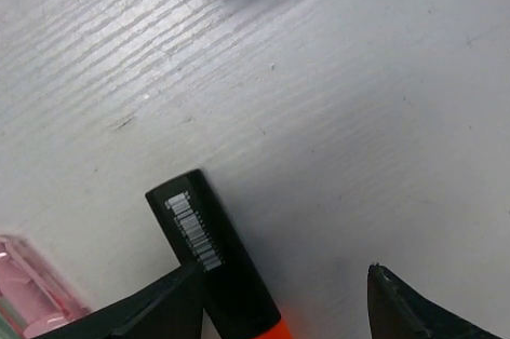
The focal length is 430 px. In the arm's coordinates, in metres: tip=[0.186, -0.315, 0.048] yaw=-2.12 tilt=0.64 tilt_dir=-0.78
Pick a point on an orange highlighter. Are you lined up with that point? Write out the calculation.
Orange highlighter: at (227, 275)
Going straight down, the gripper lands at: (273, 242)
Error right in the image: about -0.020 m
Error up in the image: about -0.010 m
Image right, in the arm's axes = (cos(yaw), sin(yaw)) = (cos(-2.12), sin(-2.12)) = (-0.522, -0.853)
Image up, in the arm's axes = (-sin(yaw), cos(yaw)) = (0.853, -0.522)
Move = error right * image right + error up * image up = -0.020 * (-0.522, -0.853) + (-0.010) * (0.853, -0.522) = (0.002, 0.022) m
Target = tip + move = (0.186, -0.315) + (0.002, 0.022) = (0.188, -0.293) m
Length of the move = sqrt(0.002^2 + 0.022^2) = 0.022 m
Lined up (within 0.02 m)? 0.022 >= 0.02, so no
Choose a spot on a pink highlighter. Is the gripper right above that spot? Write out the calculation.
Pink highlighter: at (21, 285)
Going straight down, the gripper lands at: (273, 242)
Error right in the image: about -0.100 m
Error up in the image: about -0.011 m
Image right, in the arm's axes = (cos(yaw), sin(yaw)) = (cos(-2.12), sin(-2.12)) = (-0.522, -0.853)
Image up, in the arm's axes = (-sin(yaw), cos(yaw)) = (0.853, -0.522)
Move = error right * image right + error up * image up = -0.100 * (-0.522, -0.853) + (-0.011) * (0.853, -0.522) = (0.043, 0.091) m
Target = tip + move = (0.186, -0.315) + (0.043, 0.091) = (0.229, -0.224) m
Length of the move = sqrt(0.043^2 + 0.091^2) = 0.101 m
Lined up (within 0.02 m)? 0.101 >= 0.02, so no
